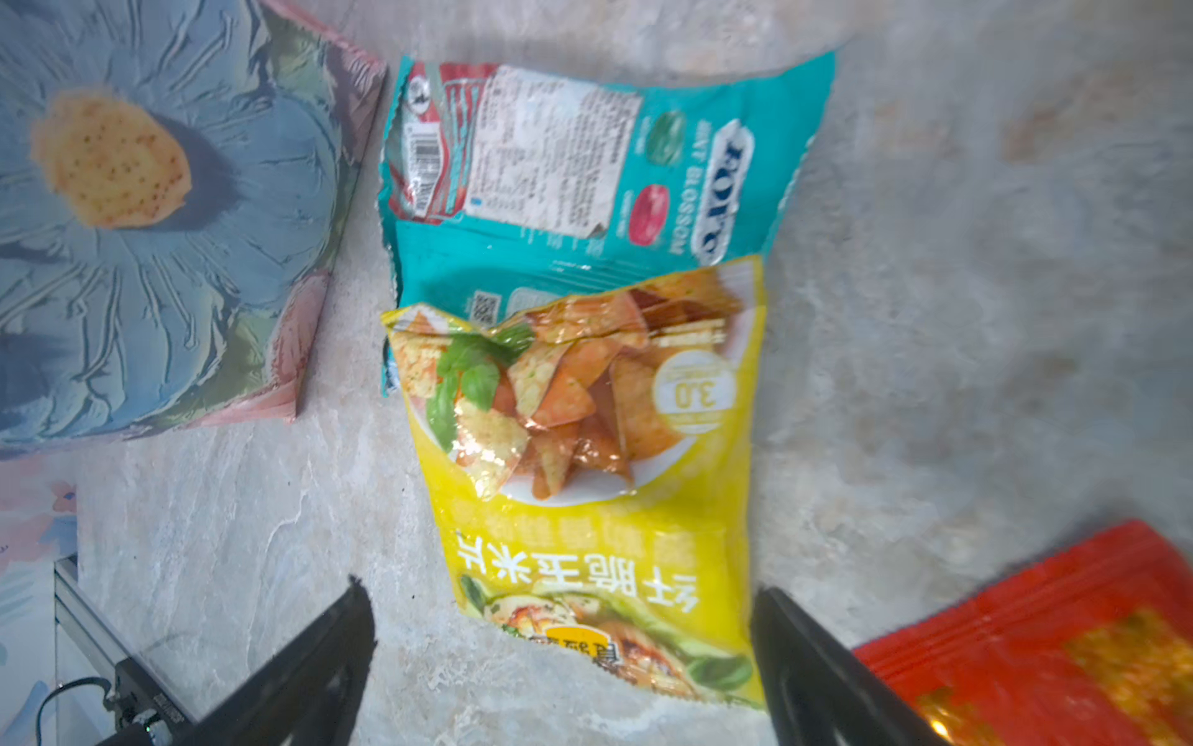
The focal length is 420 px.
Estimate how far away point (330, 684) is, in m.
0.073
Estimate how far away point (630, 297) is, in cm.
11.3
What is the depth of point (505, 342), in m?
0.133
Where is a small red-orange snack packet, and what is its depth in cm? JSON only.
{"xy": [1058, 659], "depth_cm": 10.9}
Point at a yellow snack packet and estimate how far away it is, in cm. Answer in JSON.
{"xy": [581, 410], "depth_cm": 11.7}
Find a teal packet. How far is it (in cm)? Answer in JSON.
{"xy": [557, 188], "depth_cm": 14.4}
